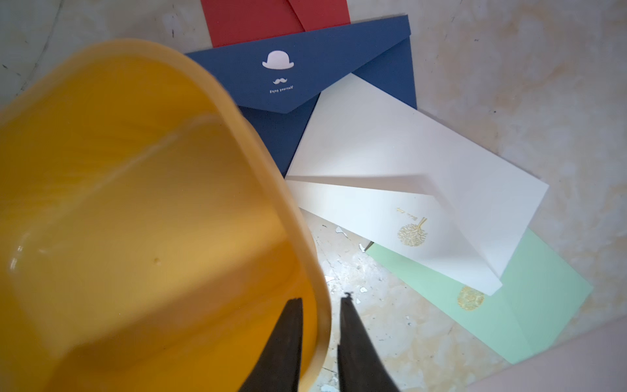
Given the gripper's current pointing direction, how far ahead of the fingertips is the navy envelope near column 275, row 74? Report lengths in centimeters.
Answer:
about 12.3 centimeters
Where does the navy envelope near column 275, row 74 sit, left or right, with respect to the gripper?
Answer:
left
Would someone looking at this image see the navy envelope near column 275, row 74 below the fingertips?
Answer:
no
